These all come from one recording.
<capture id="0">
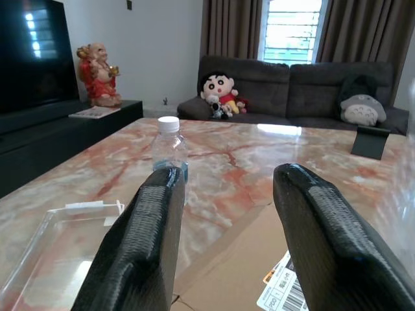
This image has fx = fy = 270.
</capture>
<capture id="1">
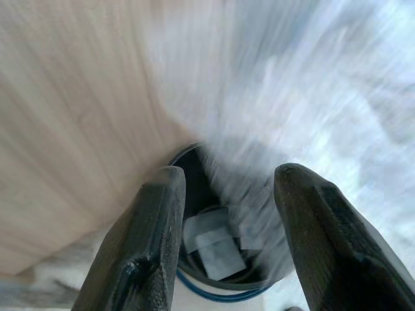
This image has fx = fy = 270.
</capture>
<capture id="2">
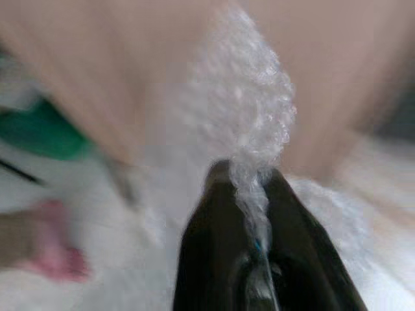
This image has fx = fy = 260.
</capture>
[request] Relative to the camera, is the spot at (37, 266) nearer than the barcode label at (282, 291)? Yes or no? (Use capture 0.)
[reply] no
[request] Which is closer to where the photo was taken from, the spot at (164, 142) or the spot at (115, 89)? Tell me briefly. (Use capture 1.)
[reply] the spot at (115, 89)
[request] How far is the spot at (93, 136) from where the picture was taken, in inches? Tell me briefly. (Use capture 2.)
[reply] Looks like 28.7 inches.
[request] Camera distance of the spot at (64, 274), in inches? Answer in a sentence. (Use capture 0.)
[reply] It's roughly 11.0 inches from the lens.
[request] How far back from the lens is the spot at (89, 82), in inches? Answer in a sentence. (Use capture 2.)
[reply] I'd estimate 17.7 inches.
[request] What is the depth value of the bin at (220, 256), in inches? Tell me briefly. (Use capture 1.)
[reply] 25.9 inches, roughly.
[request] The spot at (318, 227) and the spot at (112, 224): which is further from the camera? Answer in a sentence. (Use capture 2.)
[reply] It's the spot at (112, 224).
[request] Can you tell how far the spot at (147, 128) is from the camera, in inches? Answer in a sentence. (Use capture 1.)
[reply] Its depth is about 18.5 inches.
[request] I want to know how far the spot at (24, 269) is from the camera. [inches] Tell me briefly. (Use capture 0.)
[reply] 11.2 inches from the camera.
